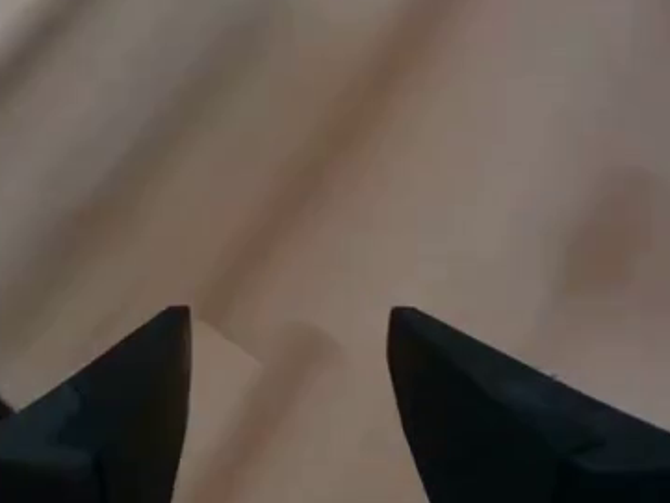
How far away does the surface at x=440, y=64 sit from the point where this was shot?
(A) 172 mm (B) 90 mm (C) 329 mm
C
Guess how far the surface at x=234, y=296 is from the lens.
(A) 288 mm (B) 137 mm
A
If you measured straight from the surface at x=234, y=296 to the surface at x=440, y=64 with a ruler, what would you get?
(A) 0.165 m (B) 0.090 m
A
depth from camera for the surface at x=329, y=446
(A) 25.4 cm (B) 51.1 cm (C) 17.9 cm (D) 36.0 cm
A
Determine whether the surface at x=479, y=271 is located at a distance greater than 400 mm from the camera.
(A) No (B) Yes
A
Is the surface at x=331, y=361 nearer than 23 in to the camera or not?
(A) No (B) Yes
B
